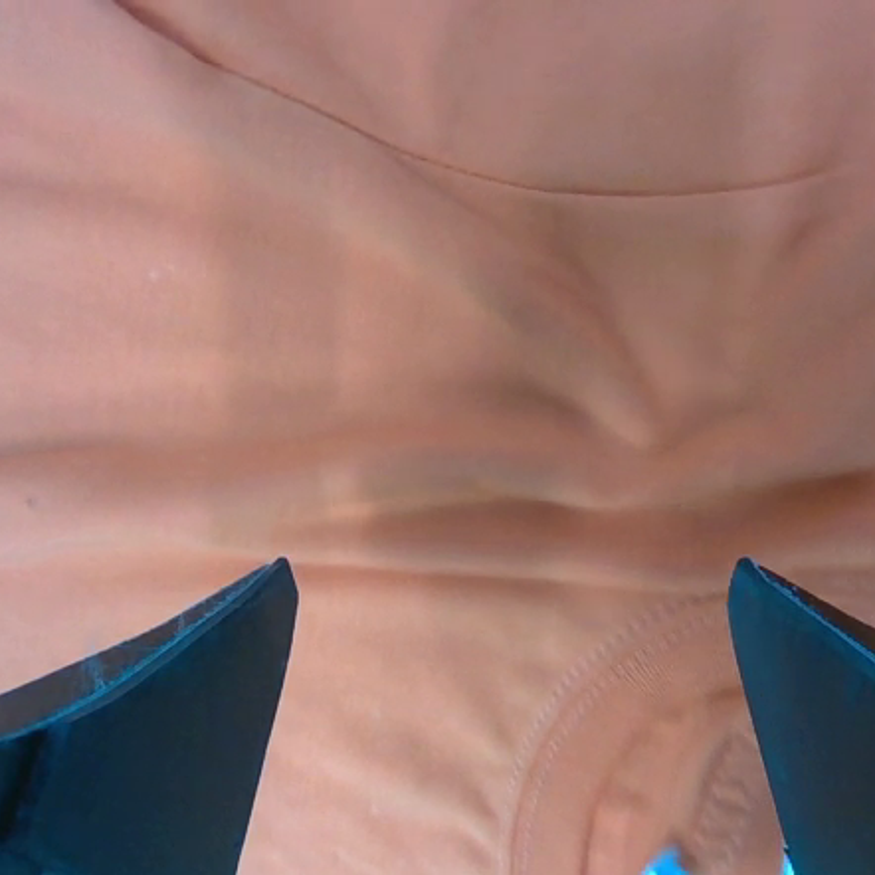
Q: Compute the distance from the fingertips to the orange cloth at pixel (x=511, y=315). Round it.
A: 6 cm
